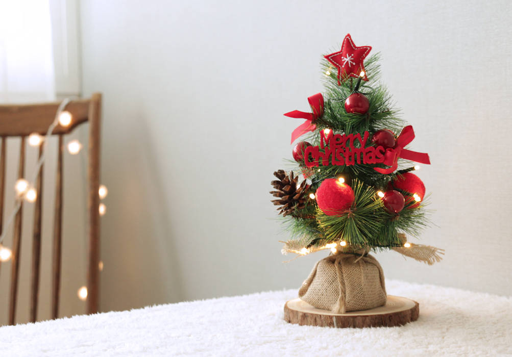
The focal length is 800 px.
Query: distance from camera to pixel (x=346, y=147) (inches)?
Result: 32.1
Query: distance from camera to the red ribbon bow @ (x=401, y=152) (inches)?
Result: 32.7
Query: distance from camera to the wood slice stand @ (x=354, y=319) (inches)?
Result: 32.1
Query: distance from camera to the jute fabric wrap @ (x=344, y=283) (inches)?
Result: 32.9
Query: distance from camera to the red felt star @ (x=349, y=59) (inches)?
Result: 33.2
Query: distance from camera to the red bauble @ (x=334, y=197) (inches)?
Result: 31.4
